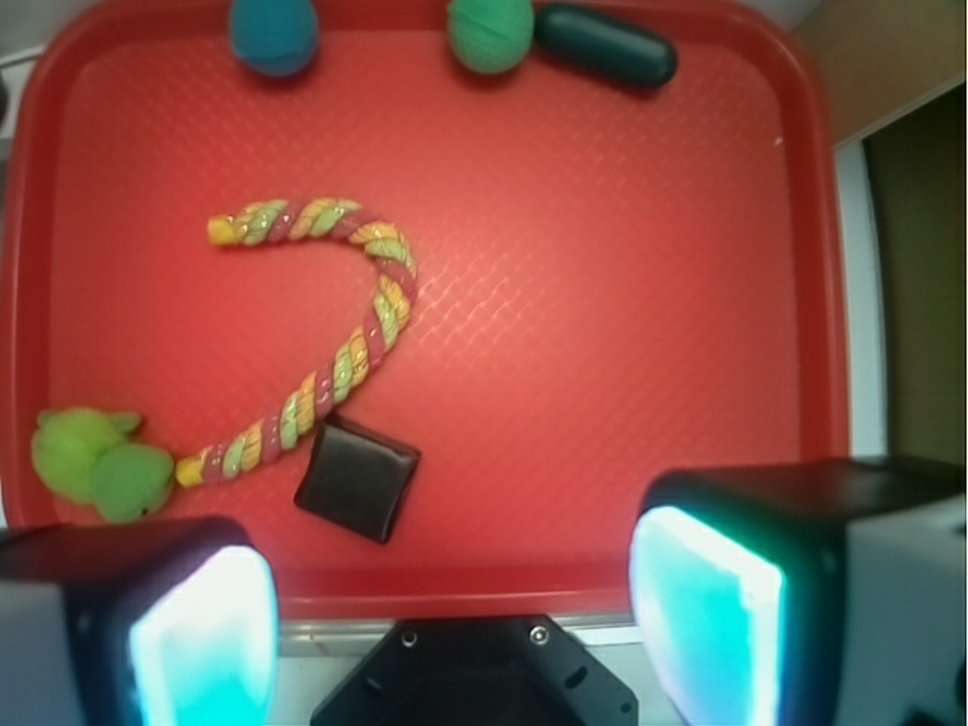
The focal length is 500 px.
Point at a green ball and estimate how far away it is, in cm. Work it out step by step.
Location: (489, 31)
Endpoints: (449, 37), (531, 37)
Size in the image = 531 - 449 = 82 px
Actual size ≈ 3.7 cm
Distance from the camera = focal length * actual size / size in the image = 500 * 3.7 / 82 = 22.6 cm
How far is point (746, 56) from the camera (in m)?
0.25
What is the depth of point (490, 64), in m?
0.22
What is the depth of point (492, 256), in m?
0.24
